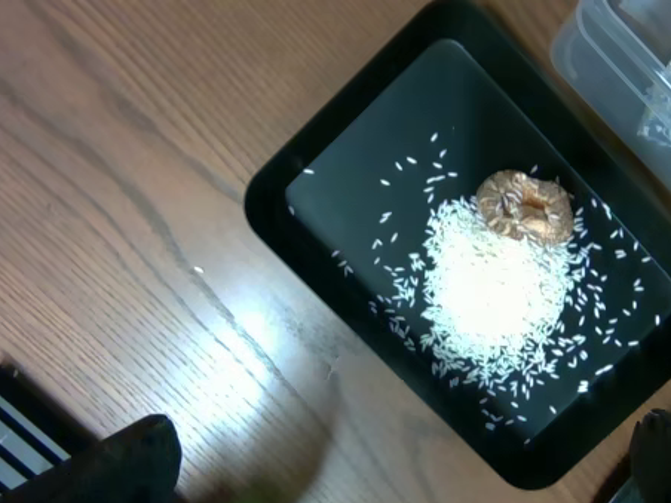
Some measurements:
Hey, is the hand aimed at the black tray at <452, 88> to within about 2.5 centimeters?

No

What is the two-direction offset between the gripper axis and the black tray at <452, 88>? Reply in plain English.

In gripper coordinates, pointing the fingers straight at the black tray at <452, 88> calls for a shift of 1.2 inches to the right and 1.5 inches up.

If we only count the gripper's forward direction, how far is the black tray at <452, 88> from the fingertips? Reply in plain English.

The axial distance from the jaws to the black tray at <452, 88> is 10.4 inches.

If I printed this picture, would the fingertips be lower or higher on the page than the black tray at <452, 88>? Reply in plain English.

The fingertips are lower in the picture.

